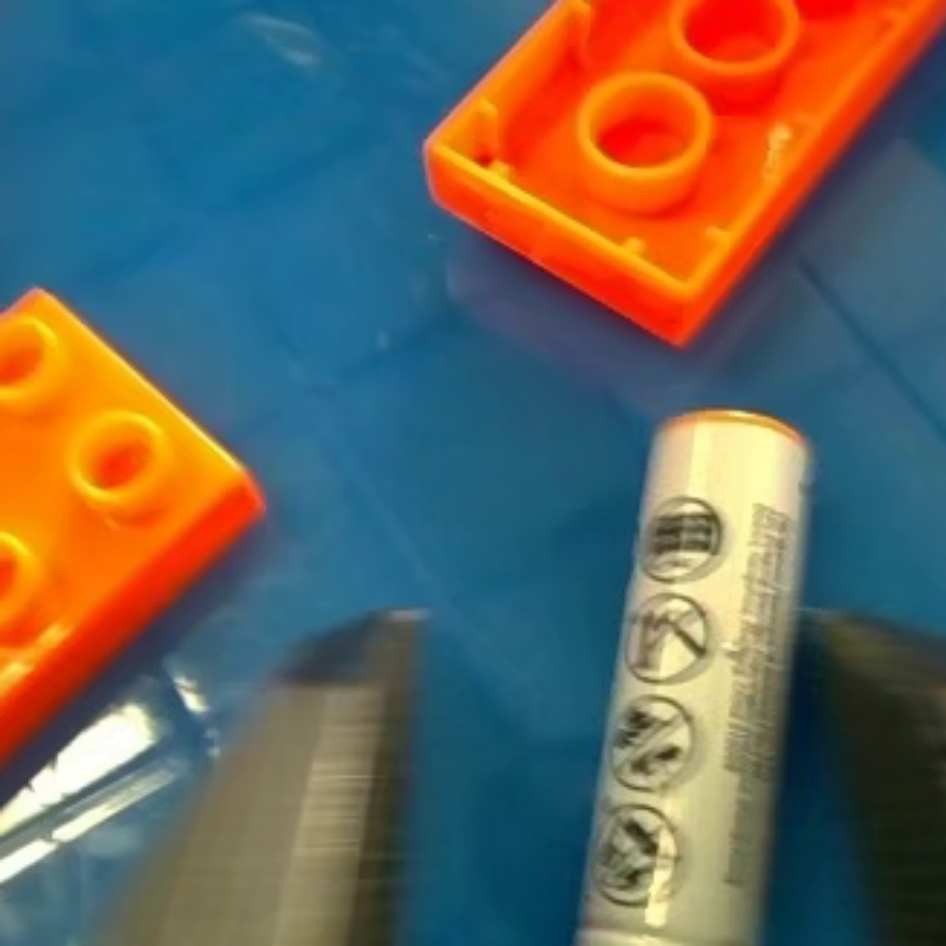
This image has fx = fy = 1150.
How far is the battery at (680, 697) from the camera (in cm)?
10.0
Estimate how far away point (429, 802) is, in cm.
10.4
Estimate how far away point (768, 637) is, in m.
0.098
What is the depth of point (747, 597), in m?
0.098
